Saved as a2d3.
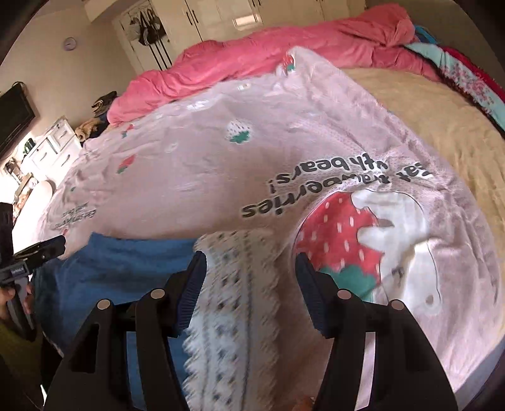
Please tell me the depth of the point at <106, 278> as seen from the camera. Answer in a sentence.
The camera's distance to the point at <106, 278> comes out to 7.3 inches.
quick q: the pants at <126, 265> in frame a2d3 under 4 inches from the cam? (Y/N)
N
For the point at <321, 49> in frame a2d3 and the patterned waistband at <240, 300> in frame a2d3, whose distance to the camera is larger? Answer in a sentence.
Of the point at <321, 49> in frame a2d3 and the patterned waistband at <240, 300> in frame a2d3, the more remote from the camera is the point at <321, 49> in frame a2d3.
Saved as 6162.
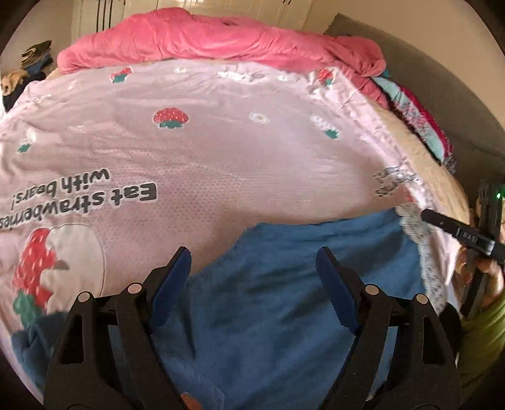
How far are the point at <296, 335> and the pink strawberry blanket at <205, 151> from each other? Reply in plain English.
Straight-line distance, the point at <296, 335> to the pink strawberry blanket at <205, 151>: 9.0 inches.
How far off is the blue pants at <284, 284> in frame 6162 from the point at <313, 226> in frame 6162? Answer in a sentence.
In the real scene, the point at <313, 226> in frame 6162 and the blue pants at <284, 284> in frame 6162 are separated by 2.8 inches, point to point.
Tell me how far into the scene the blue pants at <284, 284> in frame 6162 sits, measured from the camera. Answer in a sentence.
From the lens, the blue pants at <284, 284> in frame 6162 is about 5.9 inches away.
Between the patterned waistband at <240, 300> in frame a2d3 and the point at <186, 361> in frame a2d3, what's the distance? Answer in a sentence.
From the patterned waistband at <240, 300> in frame a2d3 to the point at <186, 361> in frame a2d3 it is 2.9 inches.
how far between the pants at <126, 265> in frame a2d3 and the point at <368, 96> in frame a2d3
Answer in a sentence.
The real-world distance between the pants at <126, 265> in frame a2d3 and the point at <368, 96> in frame a2d3 is approximately 17.3 inches.
